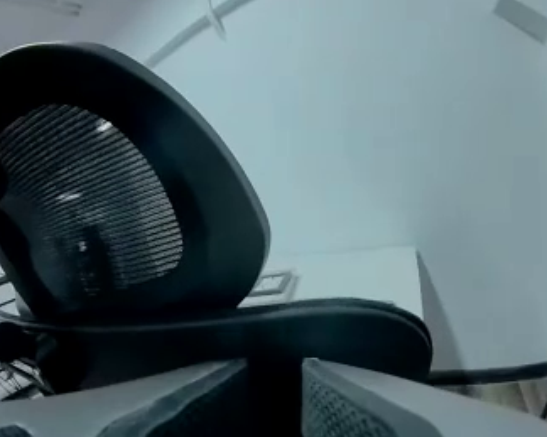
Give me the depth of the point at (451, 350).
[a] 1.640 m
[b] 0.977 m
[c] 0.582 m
[b]
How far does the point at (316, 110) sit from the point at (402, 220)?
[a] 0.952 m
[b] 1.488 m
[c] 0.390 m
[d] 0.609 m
[d]
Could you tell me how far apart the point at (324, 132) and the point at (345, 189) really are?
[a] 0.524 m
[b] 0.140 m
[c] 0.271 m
[c]
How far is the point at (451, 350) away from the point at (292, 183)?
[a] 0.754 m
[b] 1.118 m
[b]
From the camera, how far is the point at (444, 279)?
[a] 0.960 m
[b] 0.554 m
[a]
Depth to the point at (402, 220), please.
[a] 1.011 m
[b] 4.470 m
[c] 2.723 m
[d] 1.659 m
[a]
